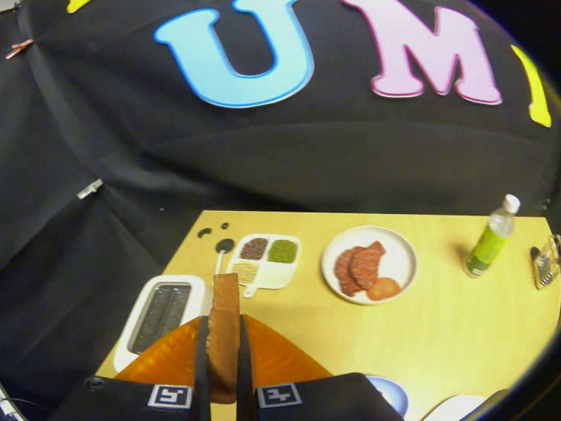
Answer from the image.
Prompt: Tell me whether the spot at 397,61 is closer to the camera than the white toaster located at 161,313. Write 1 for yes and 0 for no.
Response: 0

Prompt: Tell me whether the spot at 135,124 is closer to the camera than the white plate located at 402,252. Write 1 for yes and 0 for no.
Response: 0

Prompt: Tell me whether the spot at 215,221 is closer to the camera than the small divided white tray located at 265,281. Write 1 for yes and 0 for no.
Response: 0

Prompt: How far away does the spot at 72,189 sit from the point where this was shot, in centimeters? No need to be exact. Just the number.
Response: 65

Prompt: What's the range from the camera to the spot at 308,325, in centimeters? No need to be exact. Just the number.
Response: 44

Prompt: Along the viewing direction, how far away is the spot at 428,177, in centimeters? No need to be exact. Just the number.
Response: 58

